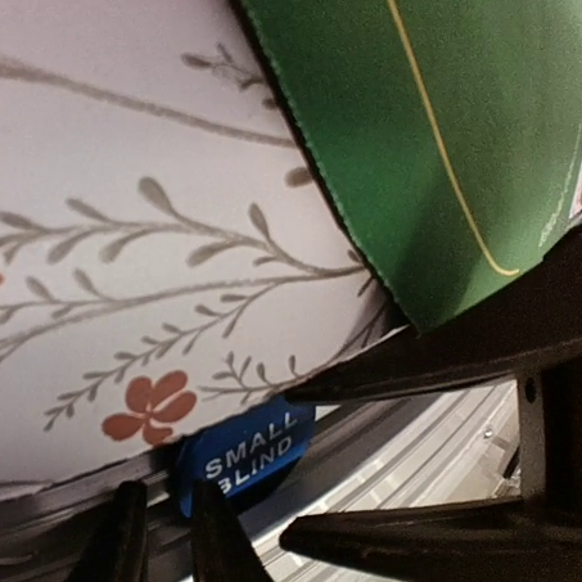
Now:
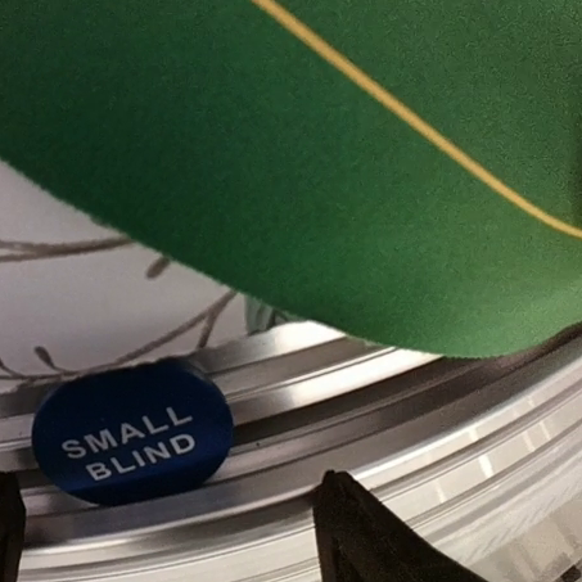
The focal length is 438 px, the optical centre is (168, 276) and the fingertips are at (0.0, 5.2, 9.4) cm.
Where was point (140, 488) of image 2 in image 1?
[249, 495]
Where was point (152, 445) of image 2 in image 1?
[266, 451]
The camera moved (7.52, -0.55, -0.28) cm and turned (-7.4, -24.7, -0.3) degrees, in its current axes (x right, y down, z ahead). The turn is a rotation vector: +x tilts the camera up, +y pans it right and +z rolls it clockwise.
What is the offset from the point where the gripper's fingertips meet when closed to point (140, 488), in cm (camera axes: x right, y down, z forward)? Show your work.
Match in image 1: (249, 495)
Lens distortion: large, but it has little effect on this depth
Without the rotation = (249, 495) rotated by (7.4, 24.7, 0.3) degrees = (463, 463)
Shift in x = 463 - 140 = 323 px
Pixels from centre = 463 - 168 = 295 px
Depth = (focal length × move right - pixels from centre × move ahead) / shift = (438 × 7.52 - 295 × (-0.28)) / 323 = (3293.76 - (-82.6)) / 323 = 3376.36 / 323 = 10.5 cm
Right of the camera ≈ -0.7 cm
Down from the camera ≈ 5.6 cm
From the fingertips = (right, down, depth) - fingertips = (-0.7, 5.6, 10.5) - (0.0, 5.2, 9.4) = (-0.7, 0.4, 1.1) cm
Between the fingers? maybe
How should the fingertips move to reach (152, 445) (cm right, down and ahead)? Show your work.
Match in image 1: (266, 451)
Lens distortion: large, but it has little effect on this depth
Without the rotation = (266, 451) rotated by (7.4, 24.7, 0.3) degrees = (489, 419)
Shift in x = 489 - 152 = 337 px
Pixels from centre = 489 - 168 = 321 px
Depth = (focal length × move right - pixels from centre × move ahead) / shift = (438 × 7.52 - 321 × (-0.28)) / 337 = (3293.76 - (-89.88)) / 337 = 3383.64 / 337 = 10.0 cm
Right of the camera = (x - centre x) × depth / focal length = (152 - 168) × 10.0 / 438 = -0.4 cm
Down from the camera = (y - centre y) × depth / focal length = (445 - 276) × 10.0 / 438 = 3.9 cm
From the fingertips = (right, down, depth) - fingertips = (-0.4, 3.9, 10.0) - (0.0, 5.2, 9.4) = (-0.4, -1.3, 0.6) cm
Between the fingers? maybe
